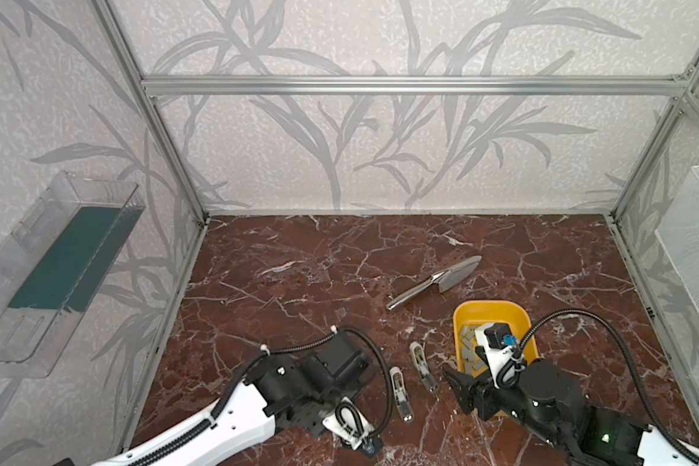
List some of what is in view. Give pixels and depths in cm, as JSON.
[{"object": "silver metal trowel", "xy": [447, 278], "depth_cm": 108.6}]
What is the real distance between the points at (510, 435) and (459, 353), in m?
0.182
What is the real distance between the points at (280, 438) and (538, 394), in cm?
53.4
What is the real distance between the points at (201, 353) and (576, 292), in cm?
88.8
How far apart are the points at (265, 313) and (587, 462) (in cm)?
73.8
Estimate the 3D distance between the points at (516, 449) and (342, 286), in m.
0.524
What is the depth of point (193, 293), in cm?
107.3
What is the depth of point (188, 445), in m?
0.456
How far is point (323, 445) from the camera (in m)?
0.845
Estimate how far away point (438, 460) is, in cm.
83.1
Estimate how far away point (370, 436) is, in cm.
64.8
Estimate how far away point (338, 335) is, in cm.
60.7
